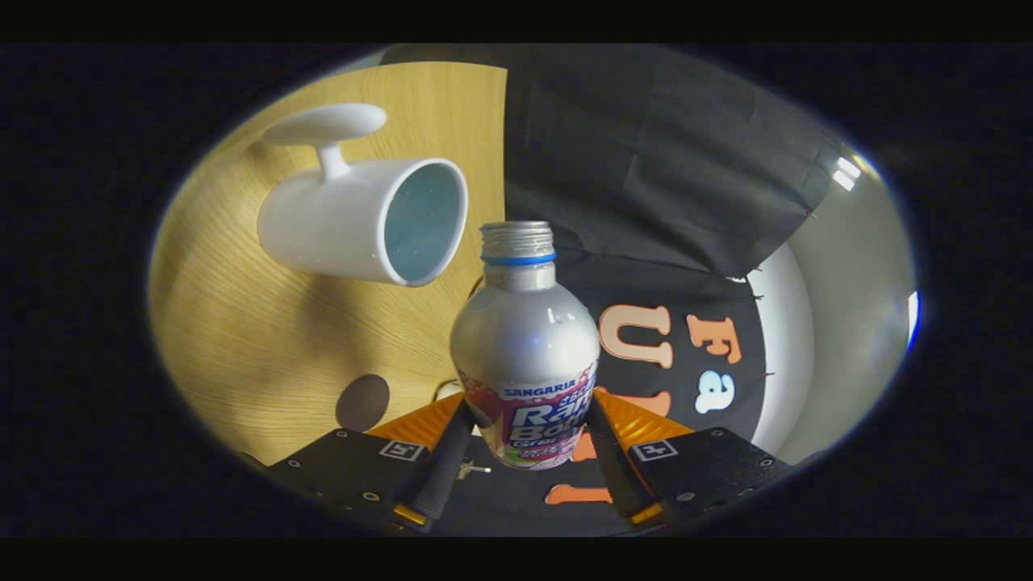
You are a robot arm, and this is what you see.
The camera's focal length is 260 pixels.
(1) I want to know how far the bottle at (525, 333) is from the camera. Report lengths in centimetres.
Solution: The depth is 9.3 centimetres.
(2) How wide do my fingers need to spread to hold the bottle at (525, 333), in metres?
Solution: I'd say 0.061 metres.
